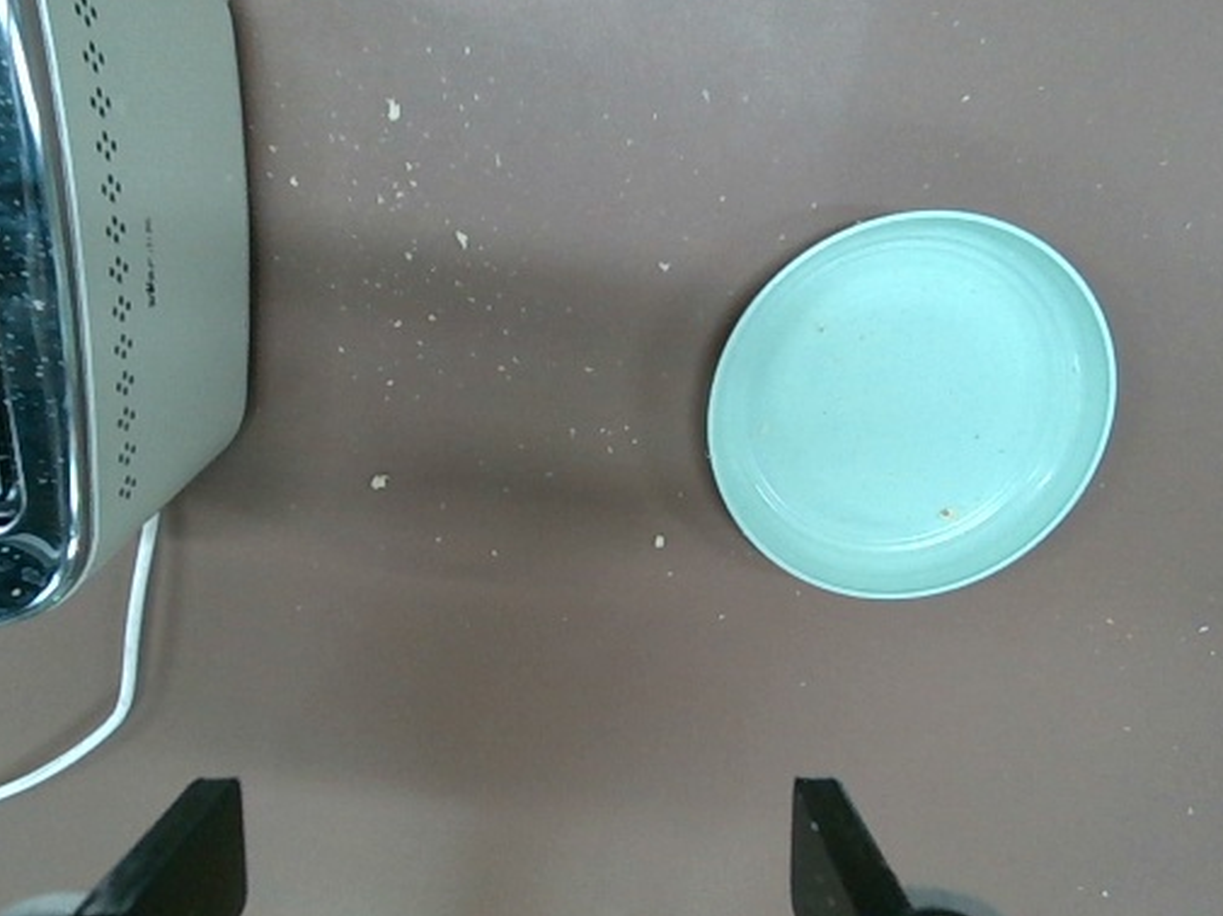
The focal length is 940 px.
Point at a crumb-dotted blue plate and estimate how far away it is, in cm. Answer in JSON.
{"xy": [914, 391], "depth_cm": 47.5}
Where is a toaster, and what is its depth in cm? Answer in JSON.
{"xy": [25, 197], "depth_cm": 26.8}
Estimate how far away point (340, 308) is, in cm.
46.3
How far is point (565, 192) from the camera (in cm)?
44.5
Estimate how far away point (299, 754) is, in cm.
55.5
